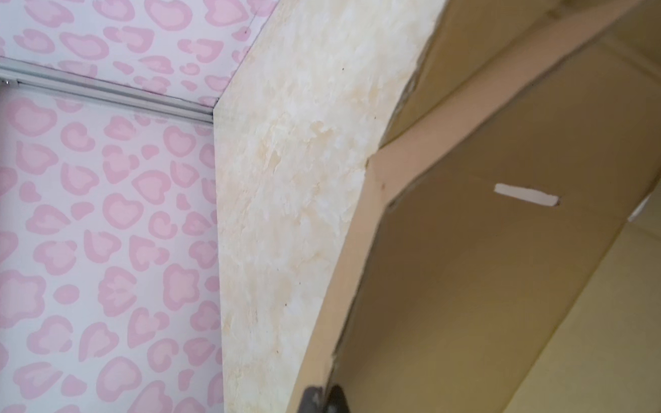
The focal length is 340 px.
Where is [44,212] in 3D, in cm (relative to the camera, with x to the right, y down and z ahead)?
(-52.1, 1.1, 59.9)

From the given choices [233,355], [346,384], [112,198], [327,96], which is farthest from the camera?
[112,198]

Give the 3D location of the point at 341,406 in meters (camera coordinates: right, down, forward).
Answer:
(0.002, 0.046, 0.082)

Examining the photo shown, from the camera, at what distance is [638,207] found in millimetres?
172

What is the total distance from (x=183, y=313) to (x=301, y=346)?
15.49 inches

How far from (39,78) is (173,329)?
51.0cm

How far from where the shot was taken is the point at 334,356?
0.085m

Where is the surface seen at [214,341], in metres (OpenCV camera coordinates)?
(-0.252, 0.273, 0.718)

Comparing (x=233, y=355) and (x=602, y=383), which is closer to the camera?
(x=602, y=383)

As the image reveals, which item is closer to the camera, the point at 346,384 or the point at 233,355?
the point at 346,384

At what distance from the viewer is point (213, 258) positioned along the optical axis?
0.757m

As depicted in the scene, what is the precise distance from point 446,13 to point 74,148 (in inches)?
30.78

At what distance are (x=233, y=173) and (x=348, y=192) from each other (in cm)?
34.4

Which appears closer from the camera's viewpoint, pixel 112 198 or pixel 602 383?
pixel 602 383

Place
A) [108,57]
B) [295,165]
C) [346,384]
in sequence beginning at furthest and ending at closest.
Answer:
[108,57], [295,165], [346,384]

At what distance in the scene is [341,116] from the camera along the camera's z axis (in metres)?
0.375

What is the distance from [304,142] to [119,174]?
0.473 metres

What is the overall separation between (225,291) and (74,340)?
268 millimetres

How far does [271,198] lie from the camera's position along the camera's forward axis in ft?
1.652

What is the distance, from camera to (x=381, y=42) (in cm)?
33.1

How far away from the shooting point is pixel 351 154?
357 millimetres

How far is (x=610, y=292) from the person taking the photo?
17.6 centimetres

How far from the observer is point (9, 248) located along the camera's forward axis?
559mm
